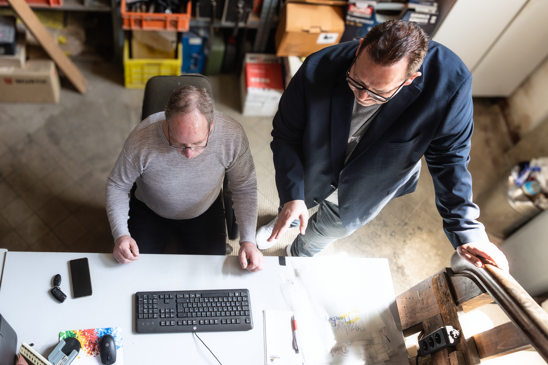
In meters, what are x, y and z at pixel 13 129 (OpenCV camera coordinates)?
(-1.75, -0.35, 2.59)

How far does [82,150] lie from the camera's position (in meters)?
2.59

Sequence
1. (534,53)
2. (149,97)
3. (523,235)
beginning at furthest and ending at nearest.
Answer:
1. (534,53)
2. (523,235)
3. (149,97)

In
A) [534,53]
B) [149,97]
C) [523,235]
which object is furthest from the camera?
[534,53]

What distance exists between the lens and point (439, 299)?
1.40m

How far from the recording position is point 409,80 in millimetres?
1192

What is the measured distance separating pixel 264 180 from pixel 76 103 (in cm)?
148

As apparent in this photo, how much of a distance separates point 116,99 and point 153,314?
205 centimetres

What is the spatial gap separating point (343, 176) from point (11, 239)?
6.31 feet

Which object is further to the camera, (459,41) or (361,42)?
(459,41)

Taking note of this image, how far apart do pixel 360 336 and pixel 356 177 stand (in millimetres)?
592

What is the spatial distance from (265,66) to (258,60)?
7 cm

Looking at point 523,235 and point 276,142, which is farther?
point 523,235

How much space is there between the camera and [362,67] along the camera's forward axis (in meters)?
1.14

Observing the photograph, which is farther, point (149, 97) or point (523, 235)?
point (523, 235)

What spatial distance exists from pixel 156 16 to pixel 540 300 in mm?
2942

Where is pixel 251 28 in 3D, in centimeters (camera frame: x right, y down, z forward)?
(-17, -118, 295)

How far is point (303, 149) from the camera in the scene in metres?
1.49

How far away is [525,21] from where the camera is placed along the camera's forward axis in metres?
2.70

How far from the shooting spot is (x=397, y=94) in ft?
4.17

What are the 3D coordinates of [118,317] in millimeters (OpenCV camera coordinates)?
(-522, 451, 1292)

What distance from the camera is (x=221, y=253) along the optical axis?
1.75m

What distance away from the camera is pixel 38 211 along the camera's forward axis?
2.31 m
